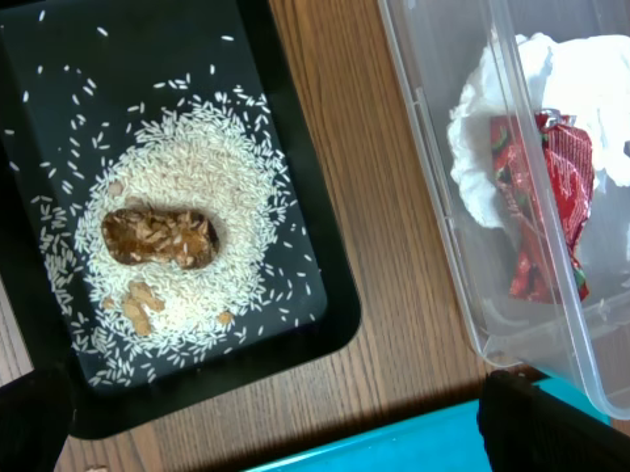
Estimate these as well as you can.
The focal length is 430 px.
For alignment with the shallow black rectangular plastic tray at (109, 412), the direction of travel is left.
The z-distance from the camera to the shallow black rectangular plastic tray at (109, 412) is 26.5 cm.
